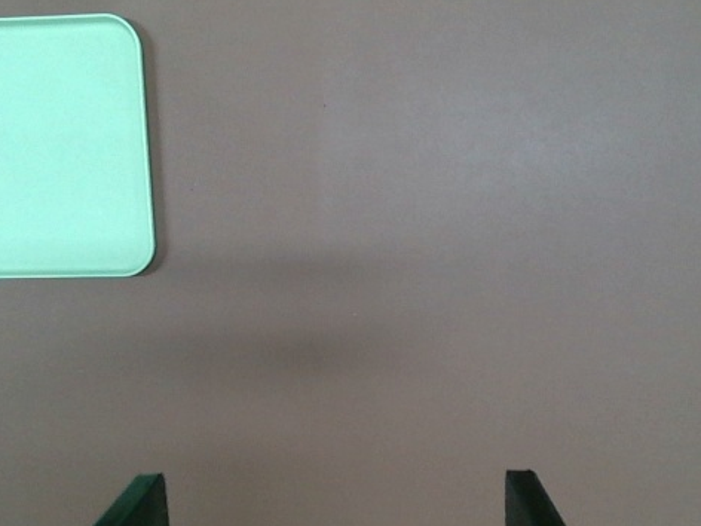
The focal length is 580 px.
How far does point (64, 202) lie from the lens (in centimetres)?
61.9

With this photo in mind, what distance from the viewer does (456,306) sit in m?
0.593

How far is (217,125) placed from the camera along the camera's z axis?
0.596 metres

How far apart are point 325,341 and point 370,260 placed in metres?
0.098

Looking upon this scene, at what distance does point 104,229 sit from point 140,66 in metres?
0.173

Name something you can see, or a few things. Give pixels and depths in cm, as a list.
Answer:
- tray (24, 141): 61.4 cm

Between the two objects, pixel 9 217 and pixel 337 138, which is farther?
pixel 9 217

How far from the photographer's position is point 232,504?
645 mm

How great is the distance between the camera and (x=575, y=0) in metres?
0.544

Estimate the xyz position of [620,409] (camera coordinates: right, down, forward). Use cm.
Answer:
(28.3, 15.4, 58.8)

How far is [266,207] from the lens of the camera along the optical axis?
601 millimetres

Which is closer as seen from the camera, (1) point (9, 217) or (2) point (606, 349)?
(2) point (606, 349)

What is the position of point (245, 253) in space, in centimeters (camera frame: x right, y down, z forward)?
(-10.9, -1.0, 60.9)

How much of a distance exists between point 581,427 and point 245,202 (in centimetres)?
42.5

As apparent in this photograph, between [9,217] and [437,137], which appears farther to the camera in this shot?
[9,217]

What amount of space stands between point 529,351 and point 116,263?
0.446 meters

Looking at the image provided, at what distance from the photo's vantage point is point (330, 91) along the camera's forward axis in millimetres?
580

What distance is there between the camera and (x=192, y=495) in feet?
2.128
